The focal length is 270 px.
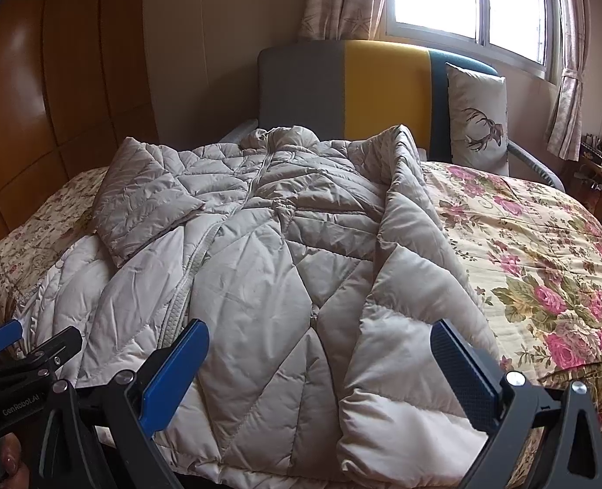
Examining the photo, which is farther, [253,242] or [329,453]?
[253,242]

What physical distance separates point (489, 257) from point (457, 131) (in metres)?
0.86

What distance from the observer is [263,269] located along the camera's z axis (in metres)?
0.21

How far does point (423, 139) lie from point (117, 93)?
1.55 m

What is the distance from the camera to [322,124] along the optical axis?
105.1 centimetres

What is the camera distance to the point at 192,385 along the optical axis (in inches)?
5.65

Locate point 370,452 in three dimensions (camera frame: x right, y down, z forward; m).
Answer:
(0.024, 0.076, 0.073)

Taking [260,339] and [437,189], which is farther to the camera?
[437,189]

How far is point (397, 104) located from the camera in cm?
95.9

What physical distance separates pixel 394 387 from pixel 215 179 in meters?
0.40

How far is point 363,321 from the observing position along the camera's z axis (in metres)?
0.12

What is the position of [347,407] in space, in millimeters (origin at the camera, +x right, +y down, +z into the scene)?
(18, 66, 92)

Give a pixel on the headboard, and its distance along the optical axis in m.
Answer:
[384,86], 0.935 m

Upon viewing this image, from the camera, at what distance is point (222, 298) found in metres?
0.18

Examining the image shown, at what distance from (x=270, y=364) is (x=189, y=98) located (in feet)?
5.31

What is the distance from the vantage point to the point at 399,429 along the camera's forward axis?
0.264ft

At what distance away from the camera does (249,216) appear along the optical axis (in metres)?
0.26

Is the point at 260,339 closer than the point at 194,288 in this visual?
Yes
